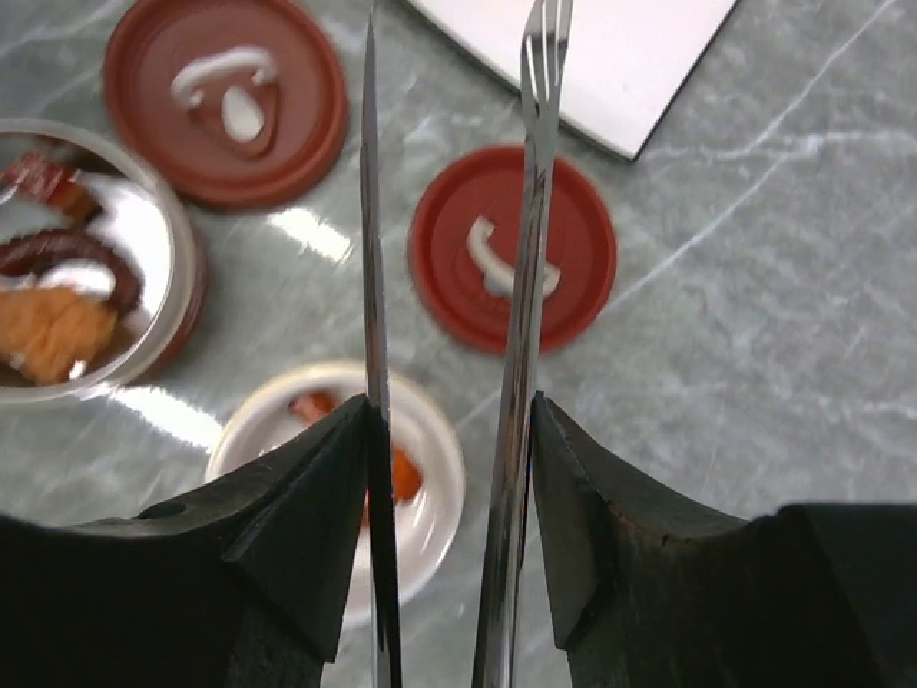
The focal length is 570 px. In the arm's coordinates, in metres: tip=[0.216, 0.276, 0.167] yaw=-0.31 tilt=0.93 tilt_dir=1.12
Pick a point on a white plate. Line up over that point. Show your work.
White plate: at (262, 423)
Spot straight below the gripper: (416, 390)
Offset right in the picture: about -0.068 m
Offset up in the picture: about -0.016 m
Picture right, in the arm's axes = (cos(yaw), sin(yaw)) = (cos(-0.31), sin(-0.31)) = (0.952, -0.305)
Picture up, in the arm's axes = (-sin(yaw), cos(yaw)) = (0.305, 0.952)
Move = offset right * picture right + offset up * picture up = -0.068 * (0.952, -0.305) + (-0.016) * (0.305, 0.952) = (-0.070, 0.006) m
New position = tip + move = (0.216, 0.276) + (-0.070, 0.006) = (0.146, 0.282) m
Distance to move = sqrt((-0.070)^2 + 0.006^2) = 0.070 m
Lined up already (within 0.02 m)? 0.070 >= 0.02, so no
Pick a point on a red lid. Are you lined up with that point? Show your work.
Red lid: at (227, 89)
Spot straight below the gripper: (416, 390)
Offset right in the picture: about -0.091 m
Offset up in the picture: about 0.144 m
Picture right, in the arm's axes = (cos(yaw), sin(yaw)) = (cos(-0.31), sin(-0.31)) = (0.952, -0.305)
Picture up, in the arm's axes = (-sin(yaw), cos(yaw)) = (0.305, 0.952)
Move = offset right * picture right + offset up * picture up = -0.091 * (0.952, -0.305) + 0.144 * (0.305, 0.952) = (-0.043, 0.165) m
New position = tip + move = (0.216, 0.276) + (-0.043, 0.165) = (0.173, 0.441) m
Distance to move = sqrt((-0.043)^2 + 0.165^2) = 0.171 m
Lined up (within 0.02 m)? 0.171 >= 0.02, so no
